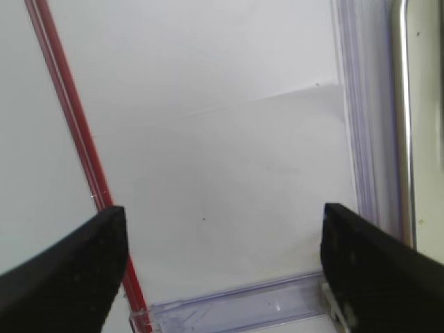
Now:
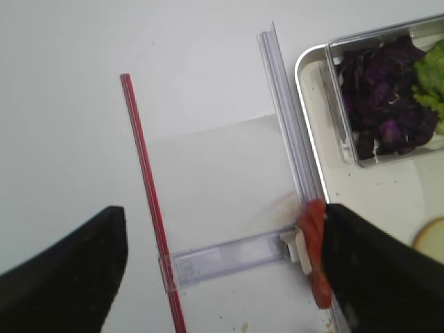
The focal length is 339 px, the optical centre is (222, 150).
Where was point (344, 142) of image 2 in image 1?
out of view
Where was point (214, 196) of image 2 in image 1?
[218, 225]
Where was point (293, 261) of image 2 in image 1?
out of view
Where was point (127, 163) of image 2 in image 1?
[58, 172]
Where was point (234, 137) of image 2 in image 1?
[258, 126]
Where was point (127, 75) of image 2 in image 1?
out of view
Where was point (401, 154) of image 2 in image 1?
out of view
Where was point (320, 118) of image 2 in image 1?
[420, 93]
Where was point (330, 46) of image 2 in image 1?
out of view
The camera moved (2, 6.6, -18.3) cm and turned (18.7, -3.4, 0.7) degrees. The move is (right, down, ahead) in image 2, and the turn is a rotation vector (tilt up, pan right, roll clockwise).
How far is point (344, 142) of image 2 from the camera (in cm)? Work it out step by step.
Same point in image 1: out of view, so can't triangulate
Depth ≈ 36.9 cm
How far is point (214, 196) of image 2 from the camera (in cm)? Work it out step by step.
Same point in image 1: (218, 225)
Lens distortion: small
Corrected for the turn = (218, 225) rotated by (-18.7, 3.4, -0.7) degrees = (241, 355)
Disparity in y = 355 - 196 = 159 px
Pixels from centre = 355 - 150 = 205 px
Depth = (focal length × move down - pixels from centre × move ahead) / disparity = (339 × 6.6 - 205 × (-18.3)) / 159 = (2237.4 - (-3751.5)) / 159 = 5988.9 / 159 = 37.7 cm
